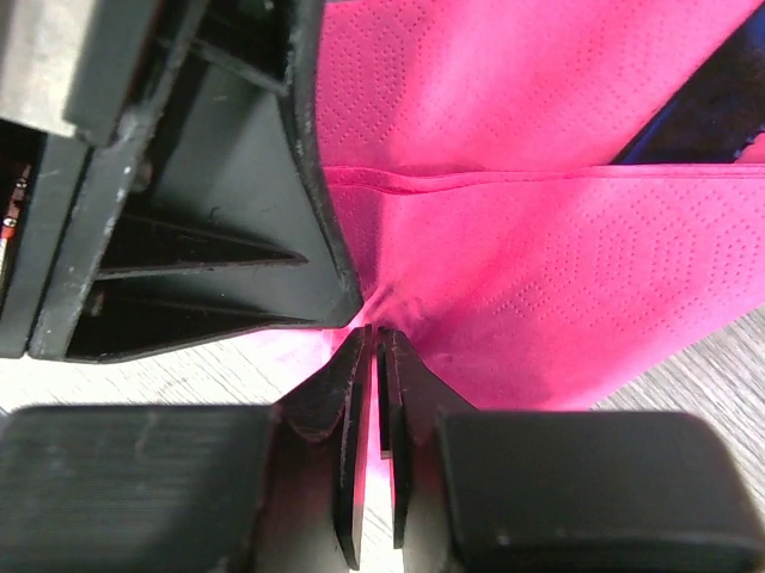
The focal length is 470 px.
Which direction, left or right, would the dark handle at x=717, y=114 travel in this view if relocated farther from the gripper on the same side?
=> right
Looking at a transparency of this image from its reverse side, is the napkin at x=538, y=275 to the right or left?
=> left
